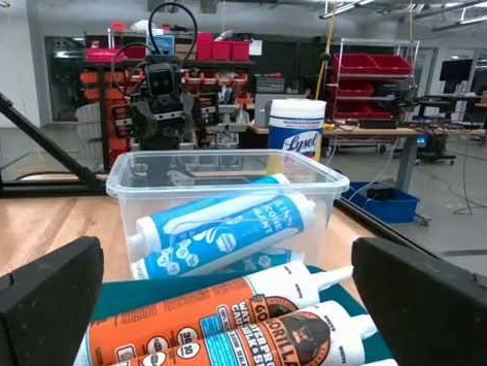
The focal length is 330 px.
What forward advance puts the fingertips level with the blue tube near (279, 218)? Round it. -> Close to 23 cm.
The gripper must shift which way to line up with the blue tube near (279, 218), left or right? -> From what I can see, right.
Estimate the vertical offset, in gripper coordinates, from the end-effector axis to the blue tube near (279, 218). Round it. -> It's 10 cm down in the gripper's frame.
